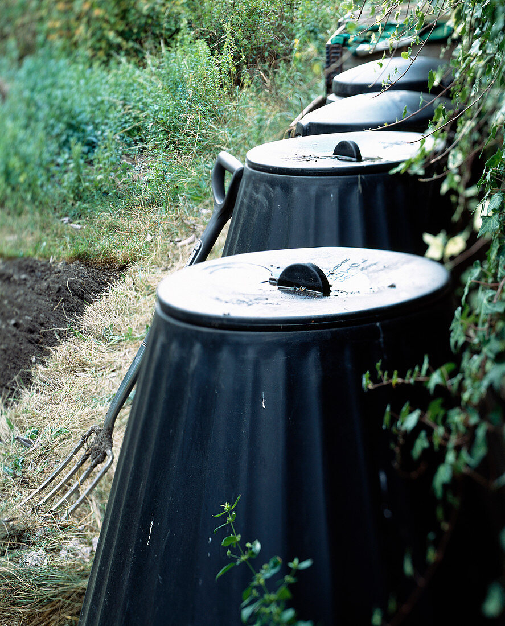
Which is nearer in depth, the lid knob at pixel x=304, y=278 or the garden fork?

lid knob

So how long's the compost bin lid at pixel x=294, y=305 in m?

0.46

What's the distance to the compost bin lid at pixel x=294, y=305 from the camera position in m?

1.42

